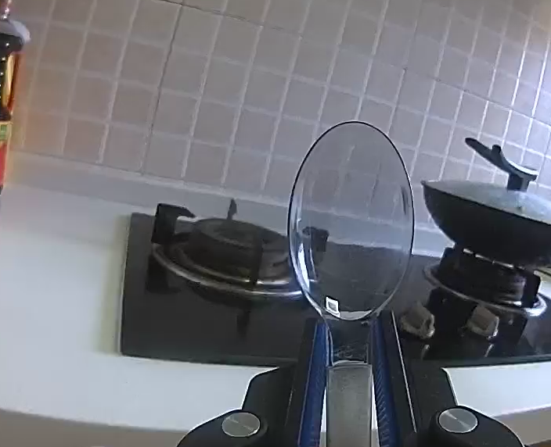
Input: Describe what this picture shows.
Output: A gripper holds up a clear, oval-ended utensil in front of a kitchen counter with a gas stove, a covered pan and a tiled wall.
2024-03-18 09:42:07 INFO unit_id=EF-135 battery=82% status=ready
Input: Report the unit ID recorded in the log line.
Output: The unit ID is EF-135.
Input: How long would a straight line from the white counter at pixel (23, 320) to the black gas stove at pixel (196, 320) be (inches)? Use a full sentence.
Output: The straight-line distance between the white counter at pixel (23, 320) and the black gas stove at pixel (196, 320) is 6.3 in.
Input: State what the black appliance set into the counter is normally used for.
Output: Cooking food
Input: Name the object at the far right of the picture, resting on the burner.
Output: A dark pan with a lid
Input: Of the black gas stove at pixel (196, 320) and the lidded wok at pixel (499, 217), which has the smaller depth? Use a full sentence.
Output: Between the black gas stove at pixel (196, 320) and the lidded wok at pixel (499, 217), the one that comes first in depth is the black gas stove.
